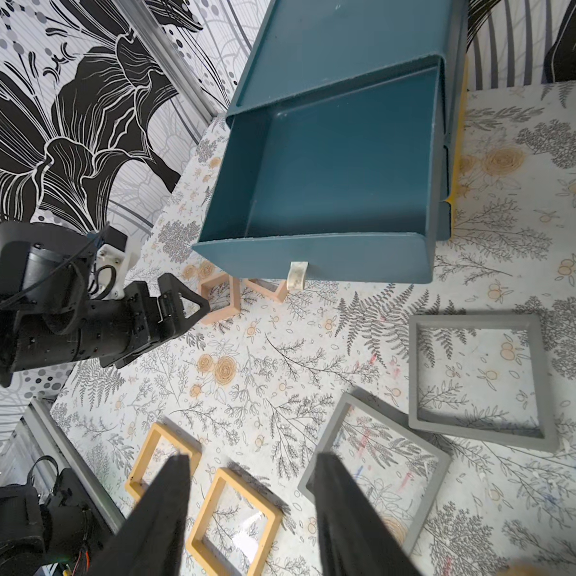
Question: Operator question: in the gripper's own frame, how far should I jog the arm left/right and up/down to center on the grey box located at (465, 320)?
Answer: right by 21.5 cm; down by 8.6 cm

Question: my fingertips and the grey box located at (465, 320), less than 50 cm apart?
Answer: yep

